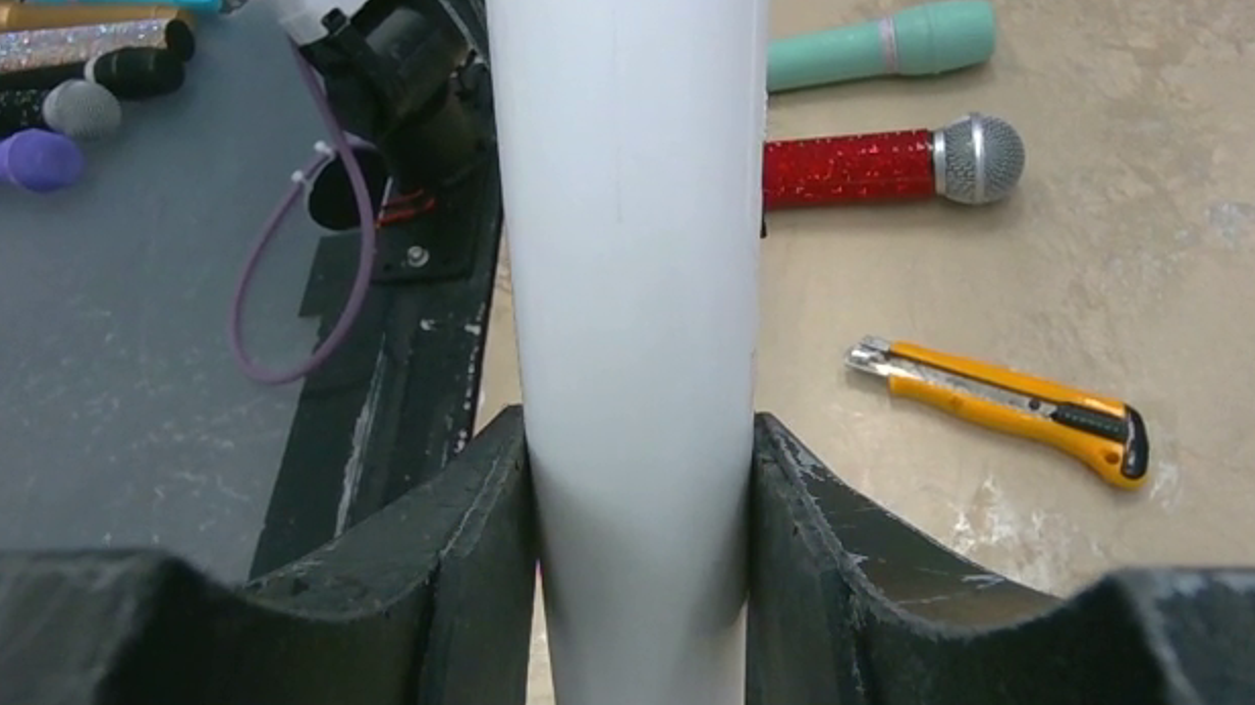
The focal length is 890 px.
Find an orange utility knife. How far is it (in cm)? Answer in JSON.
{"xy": [1005, 400], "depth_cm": 42.4}
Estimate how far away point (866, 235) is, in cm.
51.7
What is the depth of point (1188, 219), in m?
0.48
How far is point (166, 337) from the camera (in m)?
0.58
